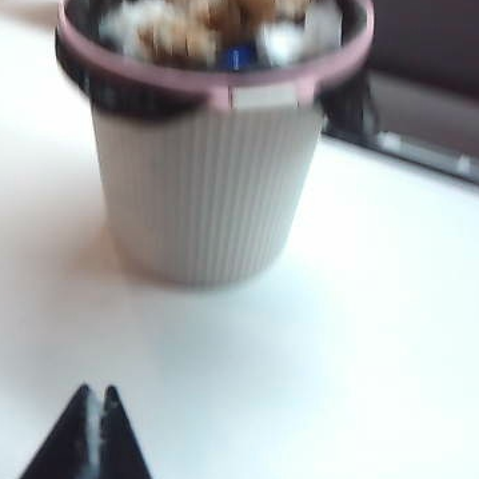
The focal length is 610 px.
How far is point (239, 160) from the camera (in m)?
0.455
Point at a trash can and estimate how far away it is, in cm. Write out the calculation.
Pixel: (206, 152)
Edge pixels: (57, 56), (315, 142)
Size in pixels = √((315 - 57)² + (142 - 56)²) = 272 px
True size ≈ 21.1 cm
Distance from the camera = focal length · true size / size in pixels = 610 · 21.1 / 272 = 47.3 cm
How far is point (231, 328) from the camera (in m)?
0.550
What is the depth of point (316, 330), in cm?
54.8
